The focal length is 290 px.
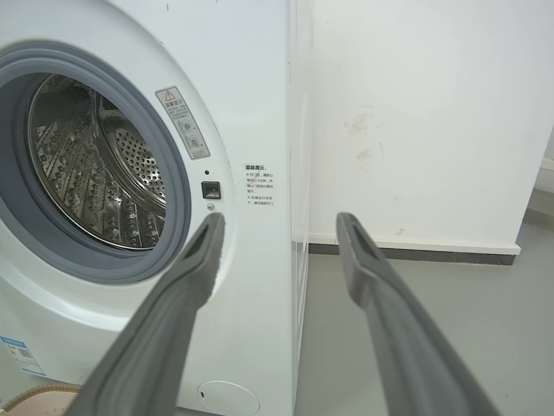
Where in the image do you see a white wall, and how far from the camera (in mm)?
(440, 115), 792 mm

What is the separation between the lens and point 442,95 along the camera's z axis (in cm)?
77.0

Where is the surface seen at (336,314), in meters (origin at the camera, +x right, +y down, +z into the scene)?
(0.166, 0.294, 0.796)

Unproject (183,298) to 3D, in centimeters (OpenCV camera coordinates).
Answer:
(-2.5, 2.4, 7.6)

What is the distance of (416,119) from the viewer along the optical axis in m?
0.808

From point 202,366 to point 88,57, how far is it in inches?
18.57

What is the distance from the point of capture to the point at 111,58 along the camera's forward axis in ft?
0.984

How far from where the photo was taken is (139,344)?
0.062 metres

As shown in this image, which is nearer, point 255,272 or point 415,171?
point 255,272

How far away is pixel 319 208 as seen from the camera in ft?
3.198

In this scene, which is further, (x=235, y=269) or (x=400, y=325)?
(x=235, y=269)

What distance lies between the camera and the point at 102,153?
0.663m

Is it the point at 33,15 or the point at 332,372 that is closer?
the point at 33,15

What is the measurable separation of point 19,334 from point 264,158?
62.7 centimetres

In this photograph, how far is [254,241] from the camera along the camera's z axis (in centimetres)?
34.7

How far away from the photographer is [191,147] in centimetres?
33.0

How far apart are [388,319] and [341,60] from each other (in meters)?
0.840

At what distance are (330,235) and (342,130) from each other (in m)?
0.362
